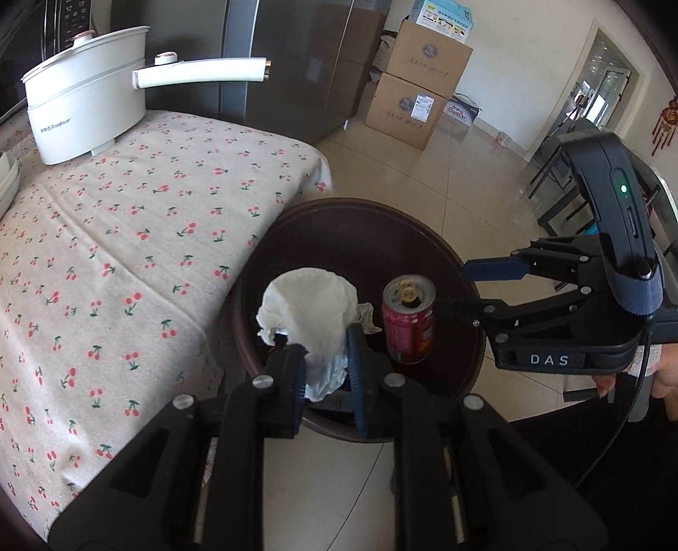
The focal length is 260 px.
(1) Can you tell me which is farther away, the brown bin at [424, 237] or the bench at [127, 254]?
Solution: the brown bin
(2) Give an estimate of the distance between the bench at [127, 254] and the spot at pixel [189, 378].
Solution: roughly 108 millimetres
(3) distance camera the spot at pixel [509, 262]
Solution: roughly 162 millimetres
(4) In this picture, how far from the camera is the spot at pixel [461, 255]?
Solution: roughly 743 millimetres
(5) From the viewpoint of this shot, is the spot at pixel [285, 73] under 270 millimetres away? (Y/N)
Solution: N
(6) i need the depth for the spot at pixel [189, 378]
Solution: roughly 154 millimetres
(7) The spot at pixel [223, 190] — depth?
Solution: roughly 230 millimetres
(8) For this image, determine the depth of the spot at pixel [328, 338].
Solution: roughly 114 millimetres
